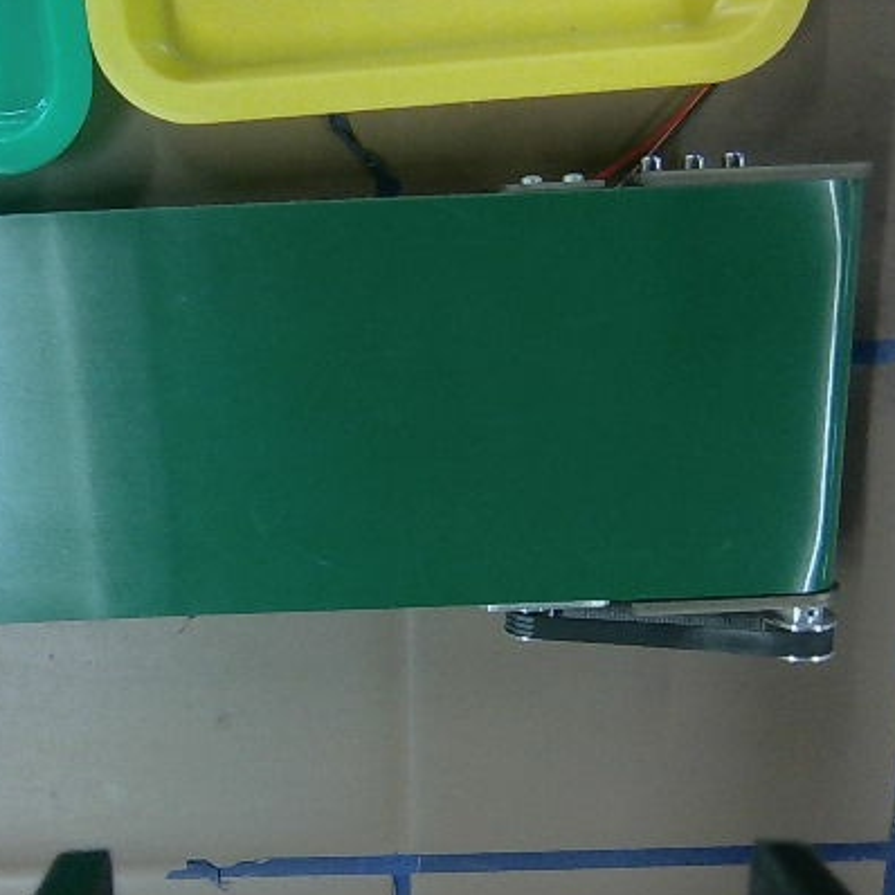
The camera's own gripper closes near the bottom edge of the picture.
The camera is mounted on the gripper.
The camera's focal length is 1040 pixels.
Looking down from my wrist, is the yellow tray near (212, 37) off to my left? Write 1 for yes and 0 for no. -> 1
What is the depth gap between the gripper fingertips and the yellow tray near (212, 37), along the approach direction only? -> Something like 0.263 m.
